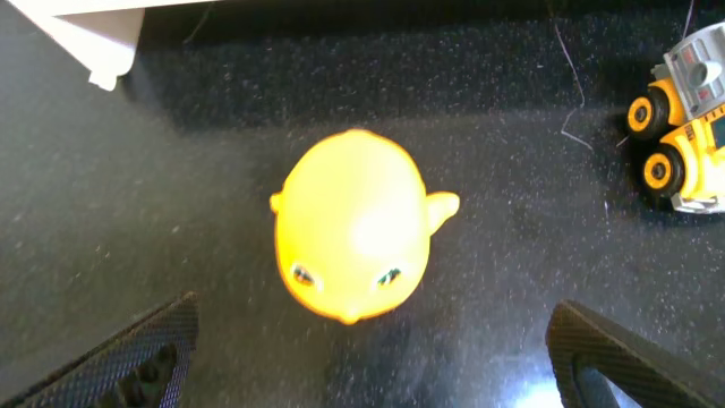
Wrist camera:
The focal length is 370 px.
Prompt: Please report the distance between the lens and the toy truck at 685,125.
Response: 21.8cm.

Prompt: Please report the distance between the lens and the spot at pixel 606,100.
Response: 27.3cm.

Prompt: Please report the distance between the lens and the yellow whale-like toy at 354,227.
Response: 12.0cm.

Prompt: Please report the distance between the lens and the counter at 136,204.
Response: 28.1cm.

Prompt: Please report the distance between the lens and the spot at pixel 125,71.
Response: 32.2cm.

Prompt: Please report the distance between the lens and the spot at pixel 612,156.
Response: 25.8cm.

